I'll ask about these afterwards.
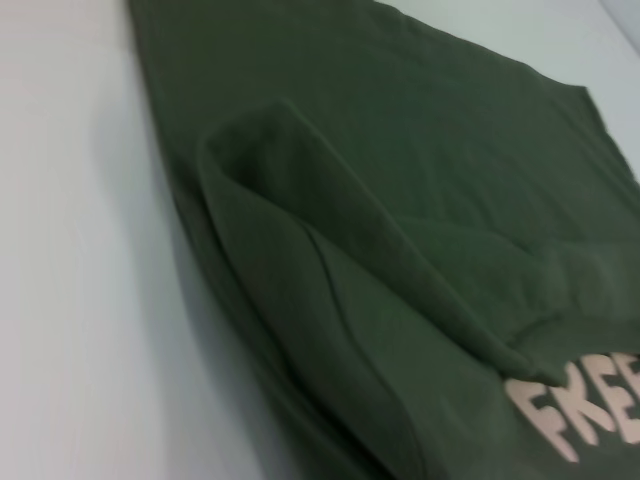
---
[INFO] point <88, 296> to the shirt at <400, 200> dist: 19.2 centimeters
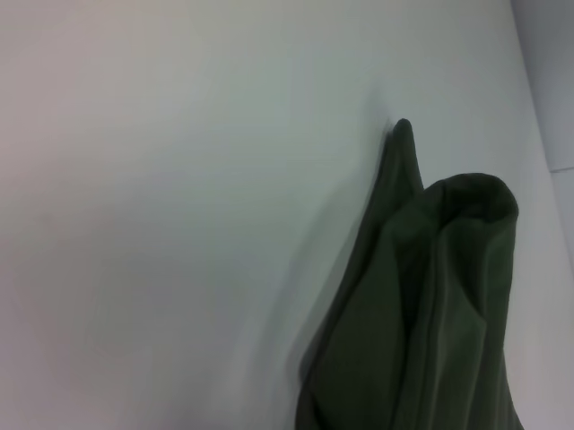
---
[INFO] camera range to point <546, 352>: 67.4 centimeters
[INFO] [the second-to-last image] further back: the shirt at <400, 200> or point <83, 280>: the shirt at <400, 200>
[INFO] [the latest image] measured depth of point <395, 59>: 33.1 centimeters
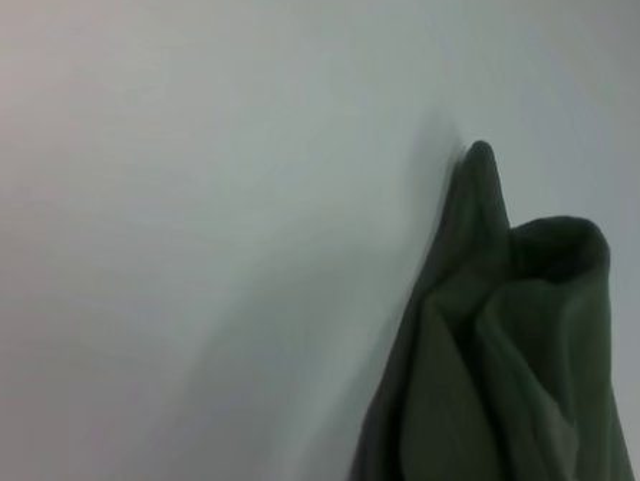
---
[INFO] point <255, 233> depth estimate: 23.8 centimeters
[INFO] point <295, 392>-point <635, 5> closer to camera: point <295, 392>
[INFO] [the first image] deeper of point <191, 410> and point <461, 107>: point <461, 107>
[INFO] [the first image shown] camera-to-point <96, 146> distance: 24.7 centimeters
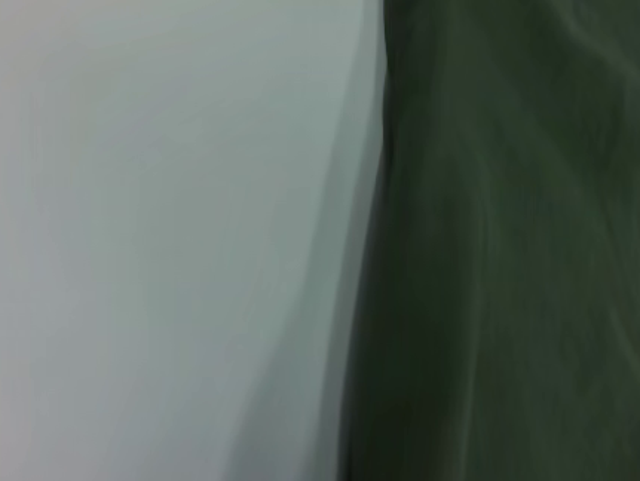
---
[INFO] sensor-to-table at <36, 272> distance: 15.6 centimeters
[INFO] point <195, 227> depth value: 18.5 centimeters
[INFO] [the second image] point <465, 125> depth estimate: 46.5 centimeters
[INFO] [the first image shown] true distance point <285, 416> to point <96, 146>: 13.0 centimeters
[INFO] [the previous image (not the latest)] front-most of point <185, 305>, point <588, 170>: point <185, 305>
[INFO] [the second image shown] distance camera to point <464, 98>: 47.6 centimeters
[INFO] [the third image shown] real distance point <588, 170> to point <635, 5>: 26.5 centimeters
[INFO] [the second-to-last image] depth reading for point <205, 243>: 22.3 centimeters
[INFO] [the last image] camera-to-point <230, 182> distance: 19.5 centimeters
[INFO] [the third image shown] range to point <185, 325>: 21.4 centimeters
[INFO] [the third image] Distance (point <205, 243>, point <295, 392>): 5.2 centimeters
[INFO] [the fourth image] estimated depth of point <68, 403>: 15.6 centimeters
